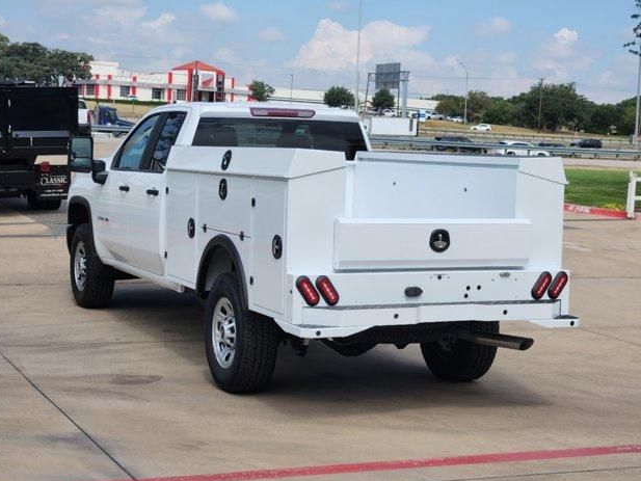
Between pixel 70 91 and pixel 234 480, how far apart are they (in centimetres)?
1573

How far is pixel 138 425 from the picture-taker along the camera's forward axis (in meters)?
7.04

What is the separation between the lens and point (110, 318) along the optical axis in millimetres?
10891

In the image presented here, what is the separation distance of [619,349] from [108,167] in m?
5.28

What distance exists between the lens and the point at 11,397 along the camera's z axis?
7.62 metres

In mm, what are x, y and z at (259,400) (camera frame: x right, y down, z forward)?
(-437, 1141, 7810)

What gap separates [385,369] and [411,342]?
5.15ft

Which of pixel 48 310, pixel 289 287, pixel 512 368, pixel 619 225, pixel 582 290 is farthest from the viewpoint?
pixel 619 225

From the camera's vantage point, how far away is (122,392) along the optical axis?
792 cm

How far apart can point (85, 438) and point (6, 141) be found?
14.2 meters

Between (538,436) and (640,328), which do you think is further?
(640,328)

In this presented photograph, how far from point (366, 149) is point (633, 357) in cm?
311

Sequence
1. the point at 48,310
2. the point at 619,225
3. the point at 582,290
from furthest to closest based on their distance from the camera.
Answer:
the point at 619,225 > the point at 582,290 > the point at 48,310

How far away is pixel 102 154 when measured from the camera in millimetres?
37409

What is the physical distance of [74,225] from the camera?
11871mm

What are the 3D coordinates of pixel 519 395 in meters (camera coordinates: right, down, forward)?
(1.54, 1.19, 8.42)

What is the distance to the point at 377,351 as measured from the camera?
32.9ft

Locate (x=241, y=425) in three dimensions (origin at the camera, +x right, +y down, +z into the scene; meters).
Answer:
(-0.51, 1.20, 7.13)

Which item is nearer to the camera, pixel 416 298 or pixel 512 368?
pixel 416 298

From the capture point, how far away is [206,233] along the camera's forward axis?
8.29 meters

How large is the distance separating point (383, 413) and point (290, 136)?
3.01m

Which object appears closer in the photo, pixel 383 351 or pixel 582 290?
pixel 383 351

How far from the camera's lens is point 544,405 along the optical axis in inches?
319
